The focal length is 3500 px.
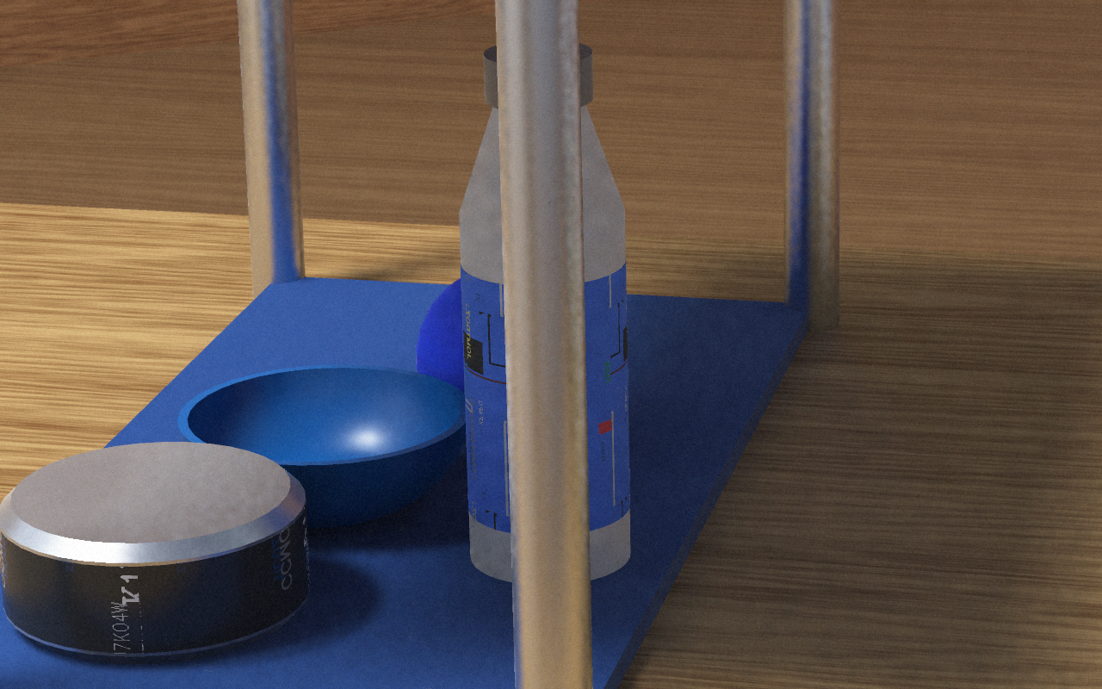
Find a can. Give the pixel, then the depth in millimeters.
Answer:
(154, 552), 929 millimeters

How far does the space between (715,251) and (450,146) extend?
265.3cm

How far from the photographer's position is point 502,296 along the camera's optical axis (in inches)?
37.85

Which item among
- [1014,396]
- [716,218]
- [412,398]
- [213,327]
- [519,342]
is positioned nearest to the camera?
[519,342]

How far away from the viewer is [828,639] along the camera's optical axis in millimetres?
964

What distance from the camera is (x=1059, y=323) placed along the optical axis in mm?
1216

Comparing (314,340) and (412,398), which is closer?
(412,398)

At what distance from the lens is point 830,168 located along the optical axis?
119.6cm

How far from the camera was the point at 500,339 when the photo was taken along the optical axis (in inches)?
38.03

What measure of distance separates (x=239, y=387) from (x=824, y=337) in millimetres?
235

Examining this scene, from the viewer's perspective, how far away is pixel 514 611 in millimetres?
853

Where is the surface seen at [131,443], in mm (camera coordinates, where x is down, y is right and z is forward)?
(31, -132, 1103)

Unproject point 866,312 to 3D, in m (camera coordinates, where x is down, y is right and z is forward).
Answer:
(-0.011, 0.111, 1.232)

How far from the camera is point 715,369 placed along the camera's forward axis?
3.796 feet

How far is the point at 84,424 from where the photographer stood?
114.2 cm

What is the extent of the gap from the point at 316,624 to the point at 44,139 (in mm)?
3111

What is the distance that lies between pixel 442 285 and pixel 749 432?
177 millimetres

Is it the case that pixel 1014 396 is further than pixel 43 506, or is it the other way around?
pixel 1014 396
